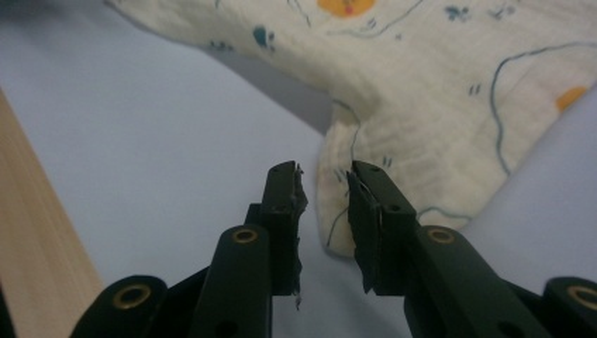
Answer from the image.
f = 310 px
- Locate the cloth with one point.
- [424, 106]
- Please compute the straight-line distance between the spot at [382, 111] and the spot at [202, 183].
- roughly 8.4 cm
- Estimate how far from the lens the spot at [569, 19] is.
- It's about 15.3 cm away.
